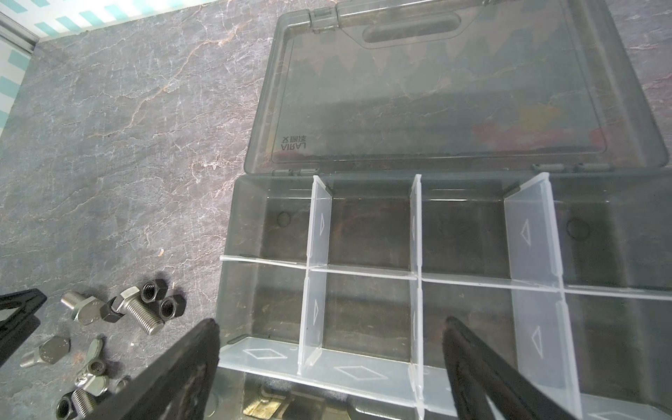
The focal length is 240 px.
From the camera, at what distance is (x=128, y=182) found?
0.984 ft

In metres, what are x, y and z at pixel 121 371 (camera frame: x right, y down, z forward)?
(-0.218, 0.166, 0.245)

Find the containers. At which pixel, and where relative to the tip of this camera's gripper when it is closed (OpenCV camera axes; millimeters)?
[366, 233], offset (34, -24, 118)

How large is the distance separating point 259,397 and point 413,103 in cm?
28.9

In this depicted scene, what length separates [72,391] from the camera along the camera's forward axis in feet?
0.792

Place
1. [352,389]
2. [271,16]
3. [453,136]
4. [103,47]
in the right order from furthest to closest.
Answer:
[103,47], [271,16], [453,136], [352,389]

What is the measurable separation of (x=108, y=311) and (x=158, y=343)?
60mm

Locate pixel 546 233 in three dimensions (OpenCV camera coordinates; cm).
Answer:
(12.6, 1.7, 13.7)

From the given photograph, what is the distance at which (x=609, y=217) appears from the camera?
0.567 ft

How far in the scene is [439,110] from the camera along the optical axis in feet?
0.734

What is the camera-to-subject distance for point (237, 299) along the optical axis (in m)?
0.203

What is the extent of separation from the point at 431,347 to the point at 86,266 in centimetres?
39.0

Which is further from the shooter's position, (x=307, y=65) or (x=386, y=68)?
(x=307, y=65)

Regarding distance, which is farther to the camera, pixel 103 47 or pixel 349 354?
pixel 103 47

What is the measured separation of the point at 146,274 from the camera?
26.3cm

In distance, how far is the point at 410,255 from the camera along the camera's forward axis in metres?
0.199

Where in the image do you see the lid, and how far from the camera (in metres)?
(454, 91), 0.225 metres

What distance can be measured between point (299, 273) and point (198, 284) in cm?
11.2

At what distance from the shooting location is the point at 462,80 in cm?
22.5
